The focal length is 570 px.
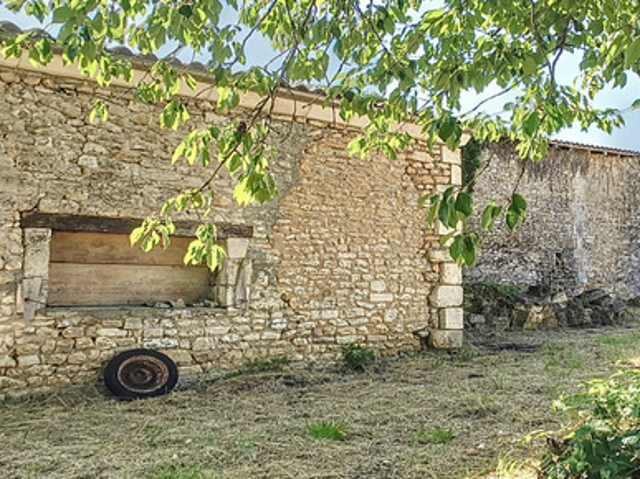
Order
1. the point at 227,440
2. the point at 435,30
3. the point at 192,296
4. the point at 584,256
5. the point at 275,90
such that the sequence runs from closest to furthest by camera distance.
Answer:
the point at 275,90, the point at 435,30, the point at 227,440, the point at 192,296, the point at 584,256

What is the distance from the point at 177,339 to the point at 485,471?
3711 mm

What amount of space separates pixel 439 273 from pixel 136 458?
14.9ft

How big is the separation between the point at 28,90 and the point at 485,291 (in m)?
7.80

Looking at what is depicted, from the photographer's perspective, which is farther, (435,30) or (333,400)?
(333,400)

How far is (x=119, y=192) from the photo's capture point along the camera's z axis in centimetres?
579

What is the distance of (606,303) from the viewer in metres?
10.8

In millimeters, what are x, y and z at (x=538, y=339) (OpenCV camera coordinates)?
(3444, 1576, 8548)

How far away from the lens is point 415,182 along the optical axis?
728cm

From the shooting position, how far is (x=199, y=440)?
402 centimetres

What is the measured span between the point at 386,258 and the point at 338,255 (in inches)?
25.8

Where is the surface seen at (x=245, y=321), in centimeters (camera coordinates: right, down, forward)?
(-75, 87, 622)

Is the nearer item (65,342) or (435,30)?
(435,30)

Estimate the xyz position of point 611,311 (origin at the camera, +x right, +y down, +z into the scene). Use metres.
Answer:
(5.79, 1.43, 10.60)

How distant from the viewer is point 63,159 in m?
5.62

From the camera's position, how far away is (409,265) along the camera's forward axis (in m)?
7.13

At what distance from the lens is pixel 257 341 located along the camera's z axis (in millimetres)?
6258

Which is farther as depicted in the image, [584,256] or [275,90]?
[584,256]

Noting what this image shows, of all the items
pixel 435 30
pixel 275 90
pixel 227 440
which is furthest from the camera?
pixel 227 440

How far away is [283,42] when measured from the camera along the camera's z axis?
3.74 m

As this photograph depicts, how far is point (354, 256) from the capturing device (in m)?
6.80

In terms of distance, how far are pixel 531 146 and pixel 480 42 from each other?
0.76 metres

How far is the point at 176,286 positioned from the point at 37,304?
4.00 ft
